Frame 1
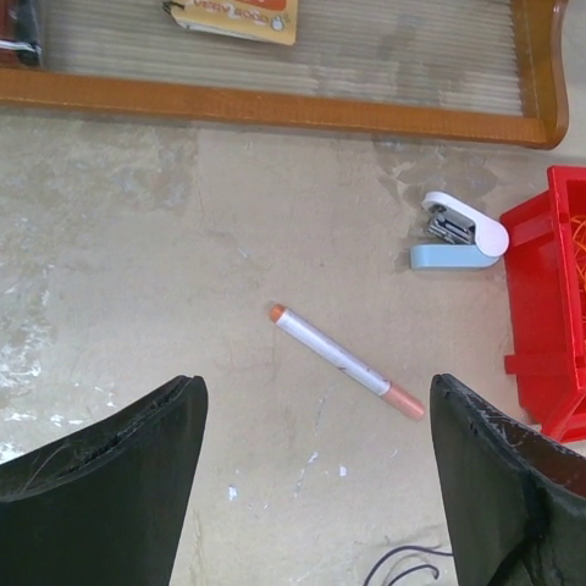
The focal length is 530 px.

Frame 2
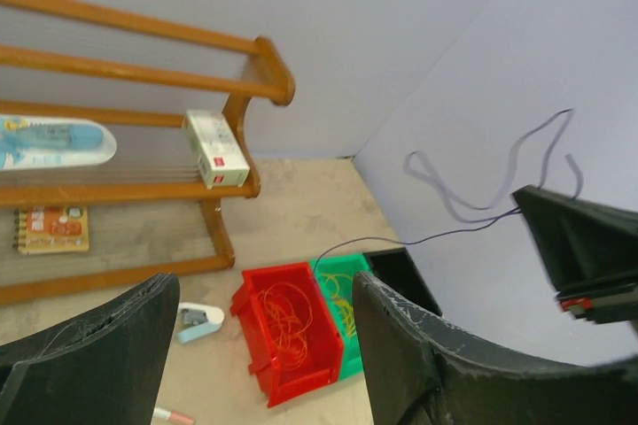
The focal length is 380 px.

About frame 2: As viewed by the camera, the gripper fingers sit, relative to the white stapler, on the right.
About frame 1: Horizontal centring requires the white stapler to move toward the left.
